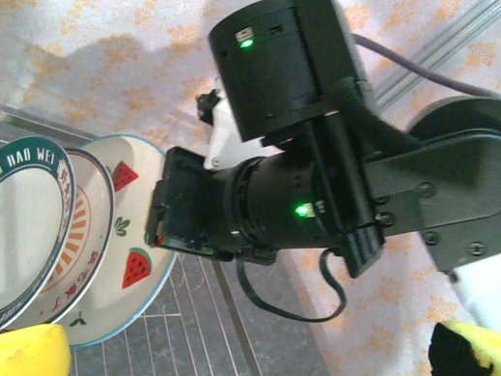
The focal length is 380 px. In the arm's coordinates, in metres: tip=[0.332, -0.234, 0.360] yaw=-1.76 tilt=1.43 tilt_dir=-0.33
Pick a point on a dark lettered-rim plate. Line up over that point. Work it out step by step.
Dark lettered-rim plate: at (0, 249)
Where the gripper would land: below the image
Error right in the image ≈ -0.055 m
Error up in the image ≈ 0.183 m
Image right, in the arm's axes = (cos(yaw), sin(yaw)) = (cos(-1.76), sin(-1.76)) = (-0.188, -0.982)
Image up, in the arm's axes = (-sin(yaw), cos(yaw)) = (0.982, -0.188)
Move = error right * image right + error up * image up = -0.055 * (-0.188, -0.982) + 0.183 * (0.982, -0.188) = (0.190, 0.020) m
New position = tip + move = (0.332, -0.234) + (0.190, 0.020) = (0.522, -0.214) m
Distance to move = sqrt(0.190^2 + 0.020^2) = 0.191 m
Lined up already (within 0.02 m)? 0.191 >= 0.02, so no
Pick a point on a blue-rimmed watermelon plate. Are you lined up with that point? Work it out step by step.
Blue-rimmed watermelon plate: at (133, 264)
Where the gripper would land: below the image
Error right in the image ≈ 0.033 m
Error up in the image ≈ 0.167 m
Image right, in the arm's axes = (cos(yaw), sin(yaw)) = (cos(-1.76), sin(-1.76)) = (-0.188, -0.982)
Image up, in the arm's axes = (-sin(yaw), cos(yaw)) = (0.982, -0.188)
Move = error right * image right + error up * image up = 0.033 * (-0.188, -0.982) + 0.167 * (0.982, -0.188) = (0.158, -0.064) m
New position = tip + move = (0.332, -0.234) + (0.158, -0.064) = (0.490, -0.298) m
Distance to move = sqrt(0.158^2 + (-0.064)^2) = 0.170 m
Lined up (within 0.02 m)? 0.170 >= 0.02, so no
